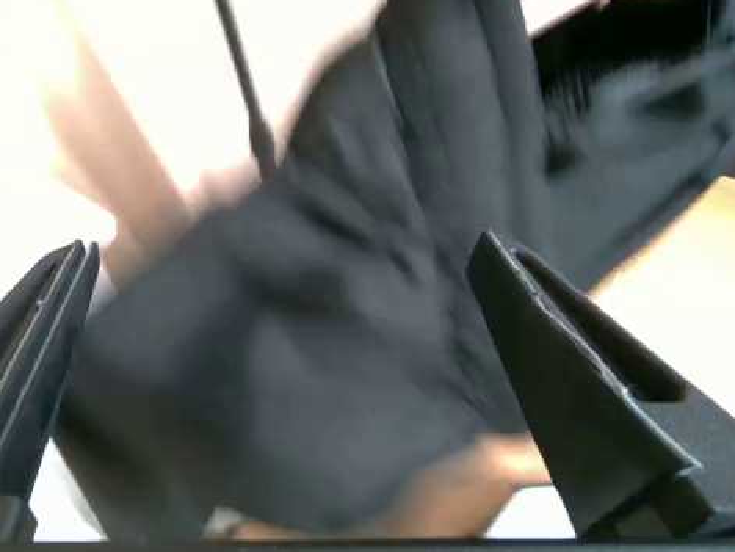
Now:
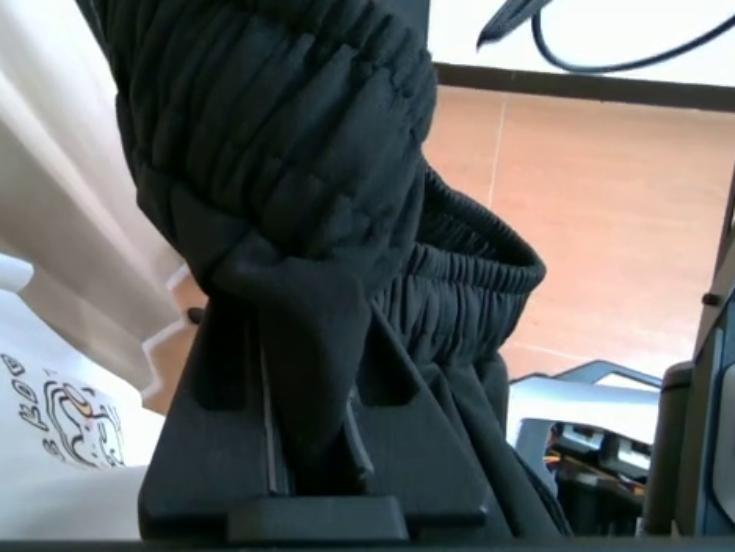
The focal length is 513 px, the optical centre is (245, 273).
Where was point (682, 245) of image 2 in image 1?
out of view
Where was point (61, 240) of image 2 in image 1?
[153, 213]
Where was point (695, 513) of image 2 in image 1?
out of view
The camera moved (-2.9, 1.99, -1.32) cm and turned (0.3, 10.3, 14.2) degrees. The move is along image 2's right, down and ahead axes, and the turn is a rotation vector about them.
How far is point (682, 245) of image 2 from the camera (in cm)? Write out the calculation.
In image 1: out of view, so can't triangulate
Depth ≈ 129.1 cm
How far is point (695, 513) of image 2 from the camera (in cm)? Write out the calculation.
In image 1: out of view, so can't triangulate
Depth ≈ 34.7 cm
